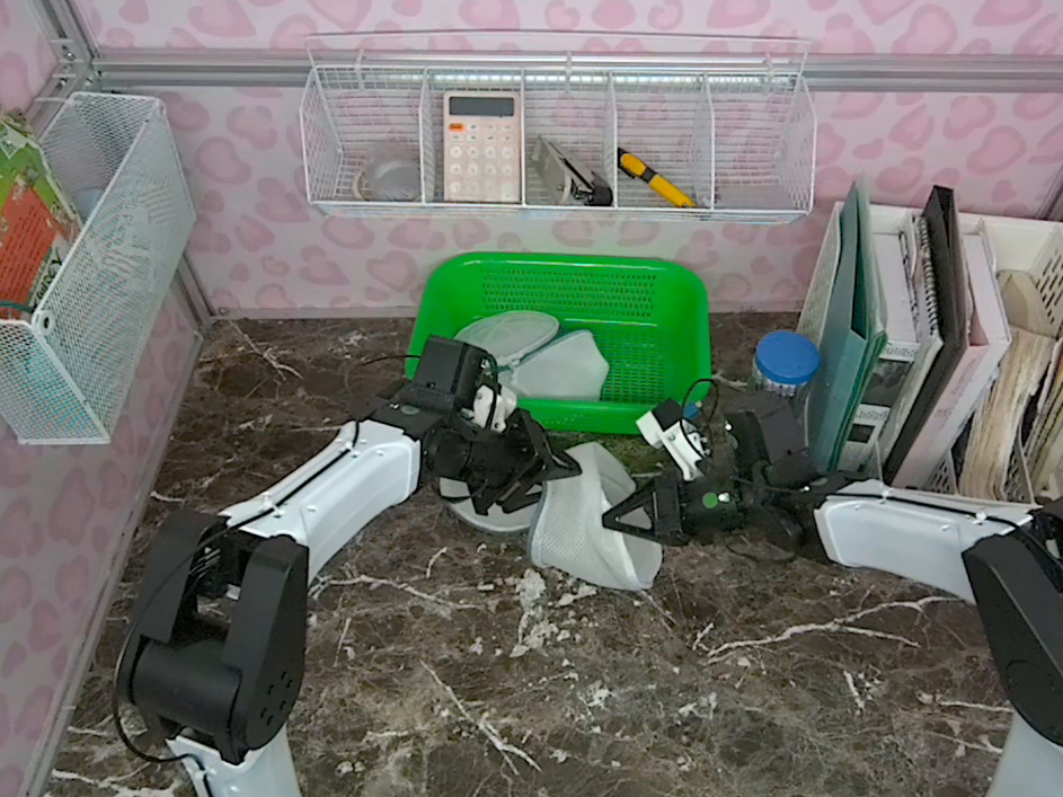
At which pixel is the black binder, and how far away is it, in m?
(940, 227), 0.875 m
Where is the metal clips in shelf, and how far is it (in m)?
(594, 191), 0.930 m
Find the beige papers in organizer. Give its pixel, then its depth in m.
(1046, 381), 0.887 m
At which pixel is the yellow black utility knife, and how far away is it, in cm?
(631, 164), 100.9 cm
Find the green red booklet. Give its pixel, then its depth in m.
(1, 214), 0.745 m
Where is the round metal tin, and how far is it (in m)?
(393, 182), 0.974 m
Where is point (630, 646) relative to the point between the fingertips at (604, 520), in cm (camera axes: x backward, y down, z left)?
-2.2, 14.0, -2.9
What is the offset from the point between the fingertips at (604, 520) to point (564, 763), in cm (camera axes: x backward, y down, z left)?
5.1, 23.3, 4.3
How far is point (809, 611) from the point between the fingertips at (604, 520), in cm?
26.0
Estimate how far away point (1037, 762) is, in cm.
56.4
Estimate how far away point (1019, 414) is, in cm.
90.5
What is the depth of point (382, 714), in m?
0.87
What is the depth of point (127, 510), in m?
1.08
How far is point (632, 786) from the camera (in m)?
0.82
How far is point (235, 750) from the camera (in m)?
0.50
